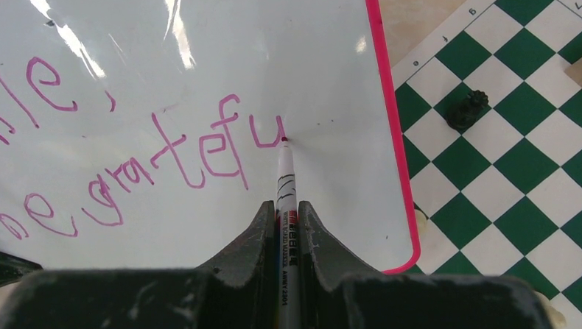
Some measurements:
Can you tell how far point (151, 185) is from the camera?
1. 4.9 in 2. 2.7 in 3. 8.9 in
3
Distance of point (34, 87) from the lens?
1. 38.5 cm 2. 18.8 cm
2
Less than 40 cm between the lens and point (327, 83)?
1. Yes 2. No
1
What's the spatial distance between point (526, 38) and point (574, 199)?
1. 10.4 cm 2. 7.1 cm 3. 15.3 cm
3
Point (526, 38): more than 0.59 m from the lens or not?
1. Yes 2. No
2
